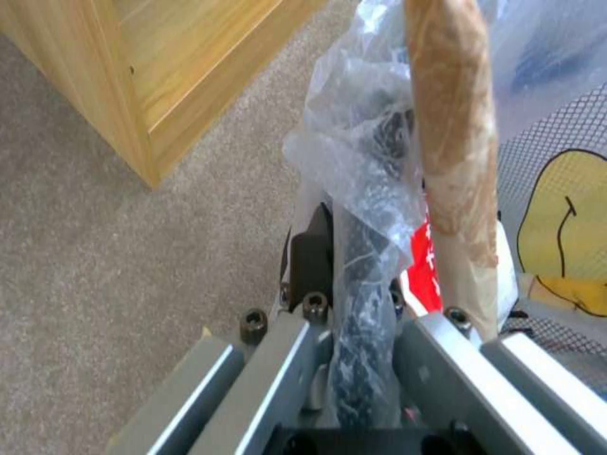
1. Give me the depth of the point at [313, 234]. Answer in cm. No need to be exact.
12 cm.
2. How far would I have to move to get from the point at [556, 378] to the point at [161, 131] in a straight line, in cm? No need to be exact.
42 cm.
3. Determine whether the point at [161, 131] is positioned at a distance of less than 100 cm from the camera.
Yes.
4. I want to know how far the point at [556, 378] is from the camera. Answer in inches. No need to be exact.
3 in.
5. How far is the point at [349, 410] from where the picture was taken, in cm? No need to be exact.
9 cm.
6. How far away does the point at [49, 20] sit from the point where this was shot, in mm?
318 mm.
